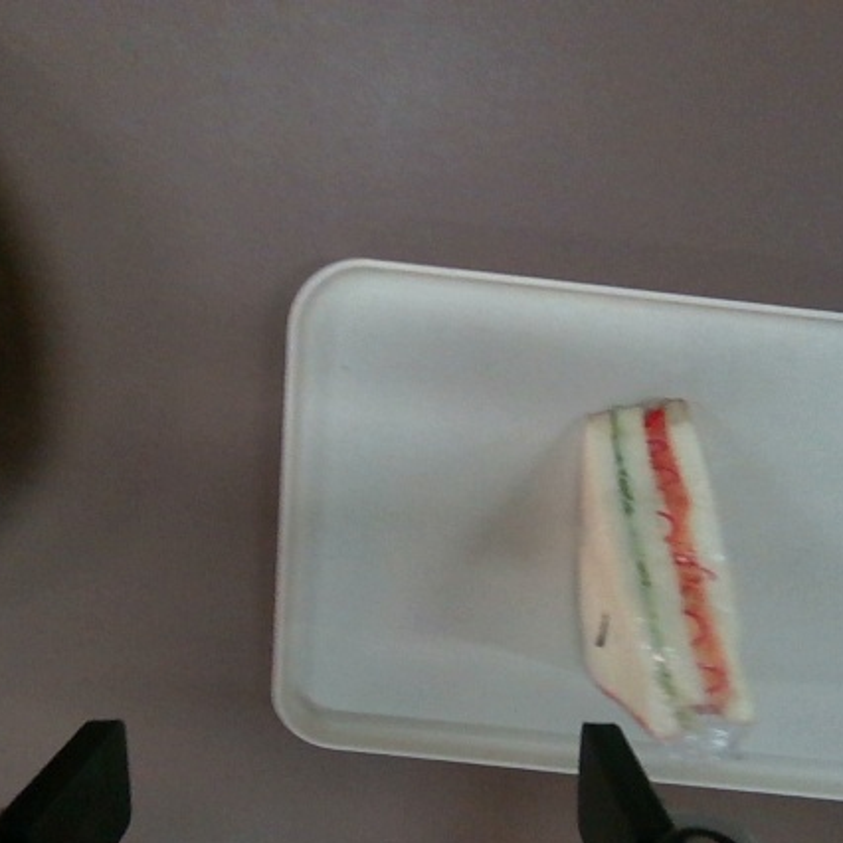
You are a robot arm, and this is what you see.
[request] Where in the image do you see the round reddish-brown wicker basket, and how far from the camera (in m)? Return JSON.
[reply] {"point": null, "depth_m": null}
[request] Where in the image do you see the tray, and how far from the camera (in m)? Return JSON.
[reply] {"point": [414, 513], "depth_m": 0.389}
